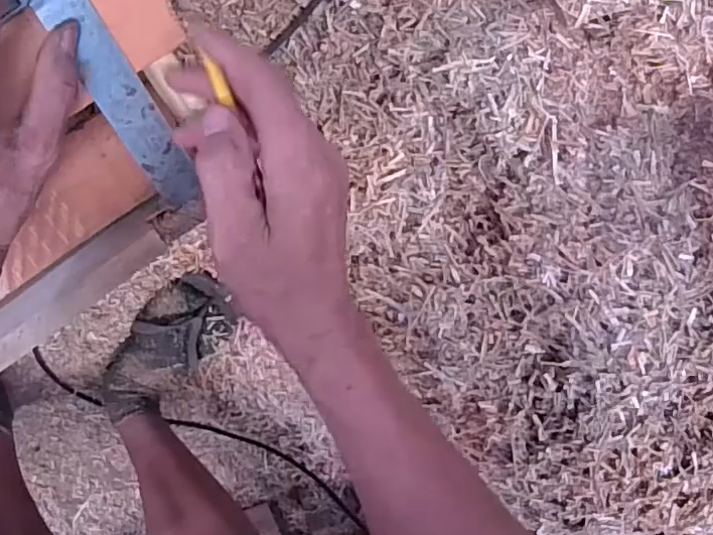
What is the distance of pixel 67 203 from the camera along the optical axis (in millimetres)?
394

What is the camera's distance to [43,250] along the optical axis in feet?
1.301

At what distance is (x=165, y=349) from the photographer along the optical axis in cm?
78.1

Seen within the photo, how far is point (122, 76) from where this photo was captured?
0.327 m

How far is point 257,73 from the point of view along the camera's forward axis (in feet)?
0.904

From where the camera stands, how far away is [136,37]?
0.320 metres

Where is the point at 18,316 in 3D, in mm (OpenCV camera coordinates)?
(-239, 34, 391)

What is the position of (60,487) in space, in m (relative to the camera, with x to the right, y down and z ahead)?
(-0.500, 0.376, 0.919)

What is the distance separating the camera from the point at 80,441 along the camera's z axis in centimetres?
91.8

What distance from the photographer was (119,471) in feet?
3.168

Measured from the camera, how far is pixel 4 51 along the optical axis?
0.283m

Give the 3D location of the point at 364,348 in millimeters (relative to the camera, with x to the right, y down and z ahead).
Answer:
(4, 42, 323)
